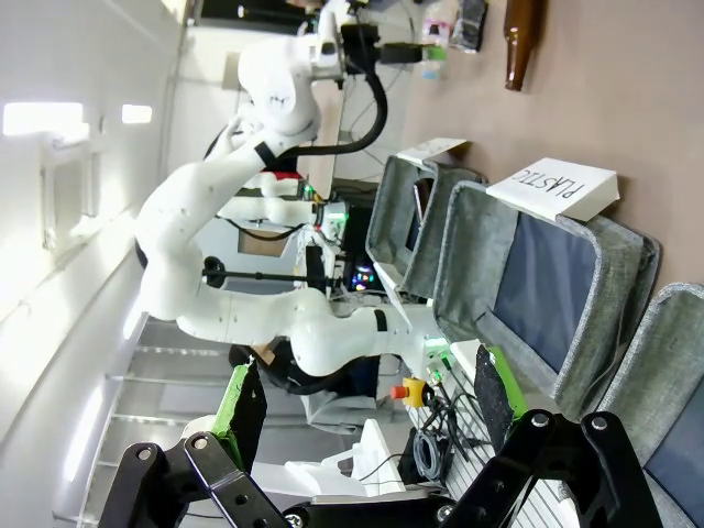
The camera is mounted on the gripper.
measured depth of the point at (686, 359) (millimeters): 221
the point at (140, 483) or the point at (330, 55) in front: point at (140, 483)
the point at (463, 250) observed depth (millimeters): 535
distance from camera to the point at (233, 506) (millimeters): 77
